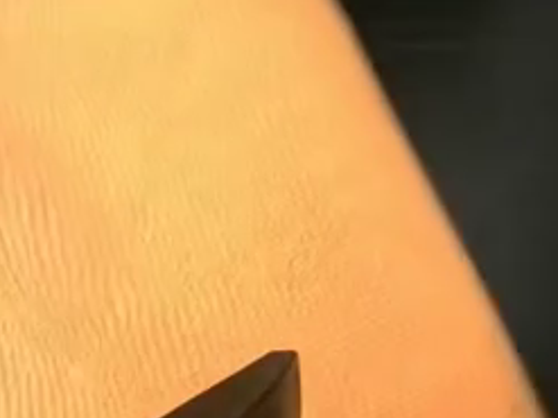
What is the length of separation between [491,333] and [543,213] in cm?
2.8

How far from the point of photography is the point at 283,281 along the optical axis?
0.148m

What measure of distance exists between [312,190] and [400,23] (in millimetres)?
45

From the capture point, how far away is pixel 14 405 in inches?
5.93

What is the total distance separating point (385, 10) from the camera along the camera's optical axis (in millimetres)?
169

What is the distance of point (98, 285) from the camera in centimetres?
15.7

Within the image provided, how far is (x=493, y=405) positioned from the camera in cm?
12.8

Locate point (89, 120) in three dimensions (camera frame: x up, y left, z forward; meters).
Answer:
(0.019, 0.040, 0.174)

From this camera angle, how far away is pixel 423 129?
0.155 m

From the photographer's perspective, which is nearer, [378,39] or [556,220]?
[556,220]

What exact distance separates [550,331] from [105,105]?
0.356ft

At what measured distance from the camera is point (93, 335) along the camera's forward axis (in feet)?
0.503

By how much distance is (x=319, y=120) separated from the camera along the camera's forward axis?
160 mm

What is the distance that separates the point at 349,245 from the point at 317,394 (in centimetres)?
3.0

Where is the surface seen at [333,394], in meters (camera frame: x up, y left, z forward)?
(-0.035, -0.010, 0.136)

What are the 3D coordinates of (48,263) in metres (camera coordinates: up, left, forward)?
(-0.012, 0.046, 0.162)

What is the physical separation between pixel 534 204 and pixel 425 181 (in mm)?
23

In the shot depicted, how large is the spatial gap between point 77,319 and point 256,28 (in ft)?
0.243

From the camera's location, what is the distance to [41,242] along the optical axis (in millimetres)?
164

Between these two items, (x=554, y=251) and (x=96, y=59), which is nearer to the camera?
(x=554, y=251)
